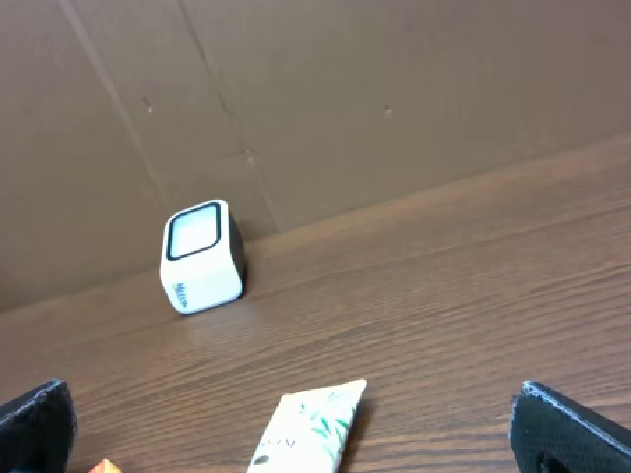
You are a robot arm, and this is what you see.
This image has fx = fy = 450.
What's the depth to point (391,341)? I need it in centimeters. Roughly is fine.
~39 cm
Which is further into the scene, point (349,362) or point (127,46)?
point (127,46)
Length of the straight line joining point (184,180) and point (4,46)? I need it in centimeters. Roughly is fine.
~29 cm
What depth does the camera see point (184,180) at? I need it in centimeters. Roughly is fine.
~65 cm
